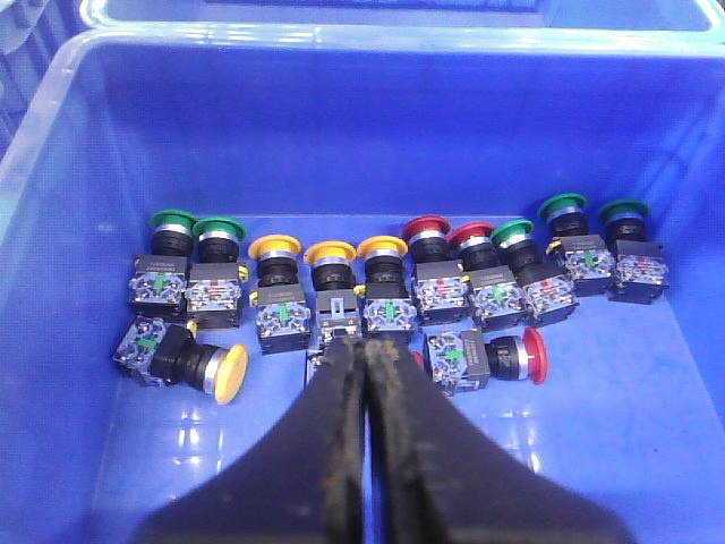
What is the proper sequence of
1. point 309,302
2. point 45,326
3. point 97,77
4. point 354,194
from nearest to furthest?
point 45,326 < point 97,77 < point 309,302 < point 354,194

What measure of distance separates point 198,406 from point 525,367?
0.212 m

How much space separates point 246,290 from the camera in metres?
0.399

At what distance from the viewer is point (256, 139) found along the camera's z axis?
381 mm

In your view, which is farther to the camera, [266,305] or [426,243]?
[426,243]

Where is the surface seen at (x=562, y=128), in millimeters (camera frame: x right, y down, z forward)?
(138, -83, 390)

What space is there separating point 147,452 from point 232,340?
0.084m

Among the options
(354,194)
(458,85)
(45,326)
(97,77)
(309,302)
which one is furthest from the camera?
(354,194)

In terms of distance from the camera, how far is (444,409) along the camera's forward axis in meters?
0.083

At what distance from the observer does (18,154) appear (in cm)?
26.5

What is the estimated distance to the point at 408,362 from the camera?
100 millimetres

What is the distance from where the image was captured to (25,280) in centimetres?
25.5

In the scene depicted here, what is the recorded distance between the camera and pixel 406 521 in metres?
0.062

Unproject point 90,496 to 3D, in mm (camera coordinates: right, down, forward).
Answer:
(-152, 138, 313)

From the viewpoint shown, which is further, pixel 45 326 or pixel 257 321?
pixel 257 321

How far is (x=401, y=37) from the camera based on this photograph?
0.334 m

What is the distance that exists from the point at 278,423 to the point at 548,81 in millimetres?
332

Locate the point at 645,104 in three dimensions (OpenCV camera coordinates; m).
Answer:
(0.189, -0.097, 0.379)

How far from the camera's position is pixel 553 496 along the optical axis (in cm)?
6.0

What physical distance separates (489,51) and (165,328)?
263 mm

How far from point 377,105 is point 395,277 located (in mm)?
118

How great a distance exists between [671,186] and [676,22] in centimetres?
11.6

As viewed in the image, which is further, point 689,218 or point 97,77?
point 689,218
